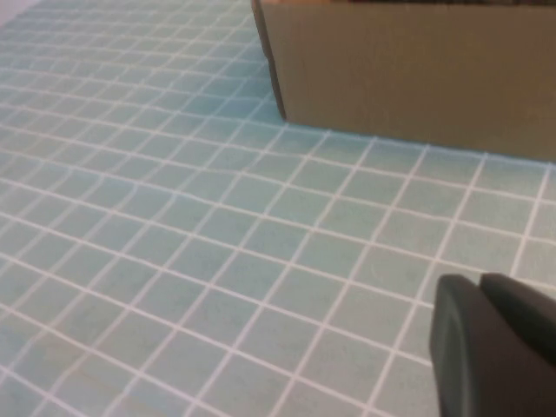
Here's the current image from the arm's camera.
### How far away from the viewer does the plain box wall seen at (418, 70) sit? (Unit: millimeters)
That's 408 mm.

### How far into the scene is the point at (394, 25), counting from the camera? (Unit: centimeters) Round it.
I'd estimate 39 cm.

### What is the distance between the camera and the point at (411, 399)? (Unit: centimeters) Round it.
The depth is 30 cm.

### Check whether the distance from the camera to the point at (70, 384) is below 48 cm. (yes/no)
yes

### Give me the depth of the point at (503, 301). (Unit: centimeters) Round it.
I'd estimate 9 cm.

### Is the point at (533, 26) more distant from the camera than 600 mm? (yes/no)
no

